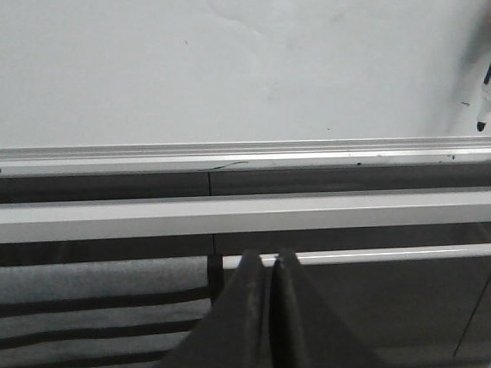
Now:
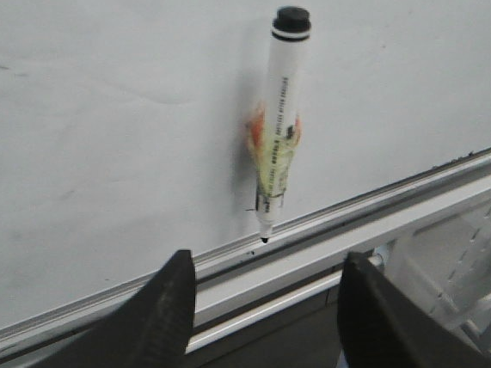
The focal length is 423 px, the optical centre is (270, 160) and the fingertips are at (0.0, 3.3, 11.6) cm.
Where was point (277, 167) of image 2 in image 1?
out of view
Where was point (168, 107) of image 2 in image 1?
out of view
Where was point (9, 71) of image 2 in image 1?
out of view
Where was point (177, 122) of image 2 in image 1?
out of view
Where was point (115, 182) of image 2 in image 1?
[376, 18]
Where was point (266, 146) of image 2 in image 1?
out of view
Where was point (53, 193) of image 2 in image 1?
[329, 11]
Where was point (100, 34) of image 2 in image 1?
out of view
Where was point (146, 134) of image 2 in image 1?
out of view
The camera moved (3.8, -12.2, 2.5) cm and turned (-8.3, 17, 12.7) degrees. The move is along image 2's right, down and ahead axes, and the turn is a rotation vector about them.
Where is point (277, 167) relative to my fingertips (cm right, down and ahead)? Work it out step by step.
In image 1: out of view, so can't triangulate
Estimated depth ≈ 20.2 cm
Right of the camera = (x - centre x) * depth / focal length = (277 - 270) * 20.2 / 423 = 0.3 cm
Down from the camera = (y - centre y) * depth / focal length = (167 - 160) * 20.2 / 423 = 0.3 cm
Offset = (right, down, depth) - fingertips = (0.3, 0.3, 20.2) - (0.0, 3.3, 11.6) = (0.3, -3.0, 8.6) cm
If I closed now, would that point be between the fingertips? no
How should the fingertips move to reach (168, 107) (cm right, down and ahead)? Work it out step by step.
In image 1: out of view, so can't triangulate
Estimated depth ≈ 18.2 cm
Right of the camera = (x - centre x) * depth / focal length = (168 - 270) * 18.2 / 423 = -4.4 cm
Down from the camera = (y - centre y) * depth / focal length = (107 - 160) * 18.2 / 423 = -2.3 cm
Offset = (right, down, depth) - fingertips = (-4.4, -2.3, 18.2) - (0.0, 3.3, 11.6) = (-4.4, -5.6, 6.6) cm
If I closed now, would that point be between the fingertips? no
